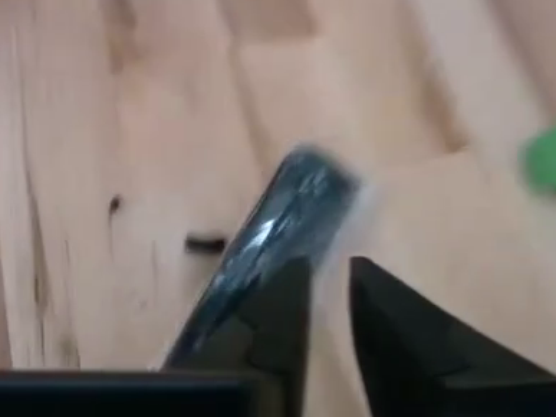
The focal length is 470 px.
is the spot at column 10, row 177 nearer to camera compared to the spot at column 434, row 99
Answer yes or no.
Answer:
Yes
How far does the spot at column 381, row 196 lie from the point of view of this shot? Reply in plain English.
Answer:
It's roughly 6.7 inches from the lens.
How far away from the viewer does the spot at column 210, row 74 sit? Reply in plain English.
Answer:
About 7.0 inches.
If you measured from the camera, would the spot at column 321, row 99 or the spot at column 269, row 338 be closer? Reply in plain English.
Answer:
That's the spot at column 269, row 338.
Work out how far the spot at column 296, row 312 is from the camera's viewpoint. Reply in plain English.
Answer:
Its depth is about 3.0 inches.
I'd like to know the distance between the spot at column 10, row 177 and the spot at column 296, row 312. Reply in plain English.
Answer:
About 4.8 inches.
